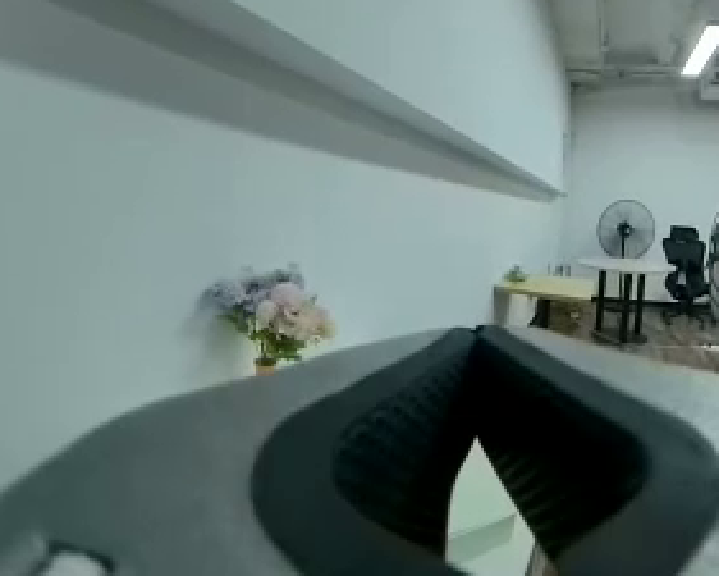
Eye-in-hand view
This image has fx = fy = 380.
Which one is less deep in the scene, the spot at (x=331, y=131) or the spot at (x=136, y=142)? Answer: spot at (x=136, y=142)
In terms of distance to the camera, which is greater: the spot at (x=612, y=55) or the spot at (x=402, y=152)? Answer: spot at (x=612, y=55)
Does the spot at (x=518, y=93) appear closer to the camera than the spot at (x=152, y=218) in this picture? Answer: No.
